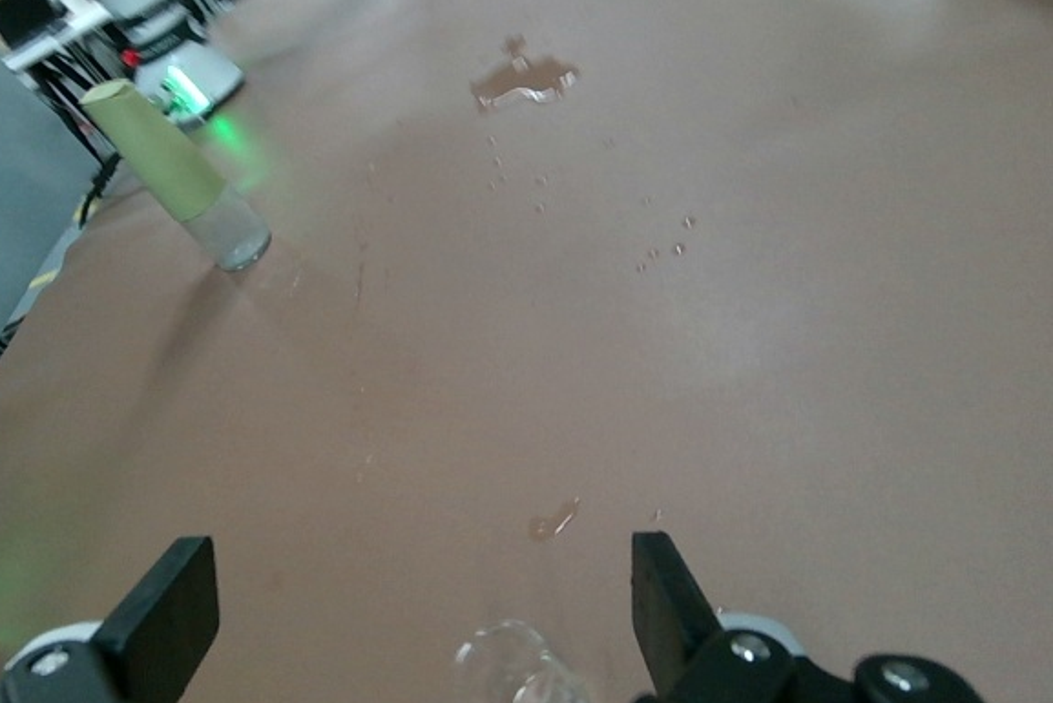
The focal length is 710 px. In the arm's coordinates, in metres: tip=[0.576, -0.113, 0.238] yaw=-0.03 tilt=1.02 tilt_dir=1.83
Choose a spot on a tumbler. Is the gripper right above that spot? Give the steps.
Tumbler: at (515, 685)
Spot straight below the gripper: below the picture
Error right in the picture ≈ -0.077 m
Error up in the picture ≈ 0.054 m
Picture right, in the arm's axes = (cos(yaw), sin(yaw)) = (cos(-0.03), sin(-0.03)) = (1.000, -0.030)
Picture up, in the arm's axes = (-sin(yaw), cos(yaw)) = (0.030, 1.000)
Move = error right × picture right + error up × picture up = -0.077 × (1.000, -0.030) + 0.054 × (0.030, 1.000) = (-0.075, 0.056) m
Goal = tip + move = (0.576, -0.113) + (-0.075, 0.056) = (0.501, -0.057) m
Length of the move = √((-0.075)² + 0.056²) = 0.094 m
Lined up (within 0.02 m)? 0.094 ≥ 0.02, so no
